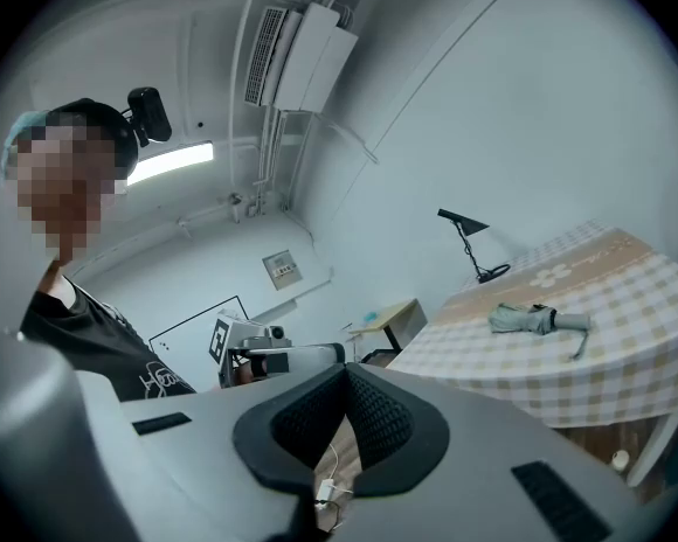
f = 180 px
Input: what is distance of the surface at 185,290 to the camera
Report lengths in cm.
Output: 196
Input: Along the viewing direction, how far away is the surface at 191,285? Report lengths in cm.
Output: 202
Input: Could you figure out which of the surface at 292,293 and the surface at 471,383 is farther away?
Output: surface at 292,293
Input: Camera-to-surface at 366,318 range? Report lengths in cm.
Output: 187
